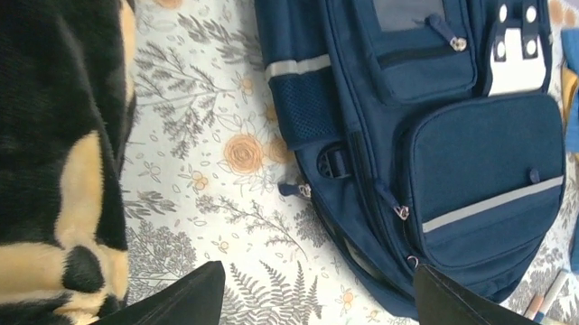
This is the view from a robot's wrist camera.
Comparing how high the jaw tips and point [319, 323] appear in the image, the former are higher.
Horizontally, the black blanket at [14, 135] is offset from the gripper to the left.
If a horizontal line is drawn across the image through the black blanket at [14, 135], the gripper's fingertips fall below it.
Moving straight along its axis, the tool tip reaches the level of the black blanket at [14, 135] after 63 millimeters.
